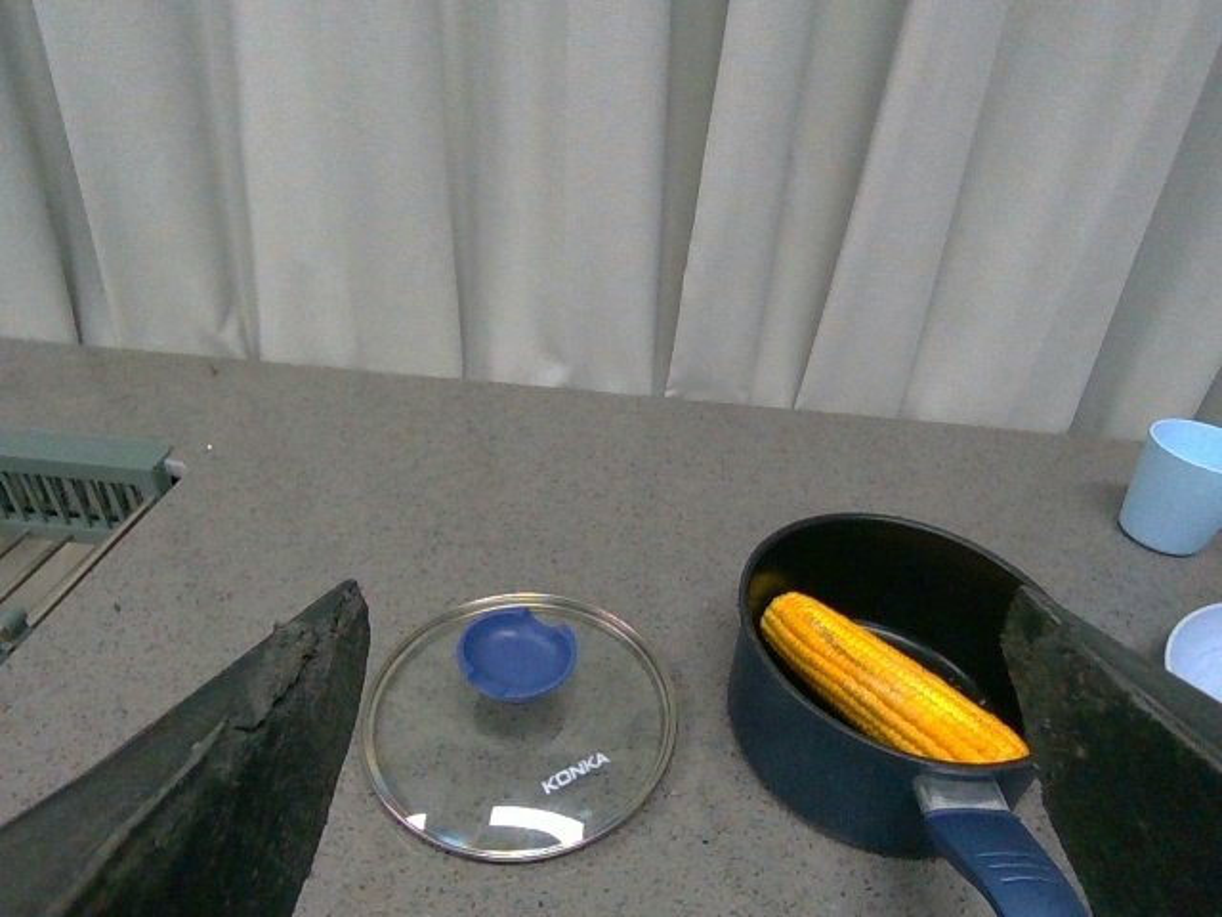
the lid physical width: 0.170 m
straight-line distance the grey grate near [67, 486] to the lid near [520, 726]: 0.458 m
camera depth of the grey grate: 0.613 m
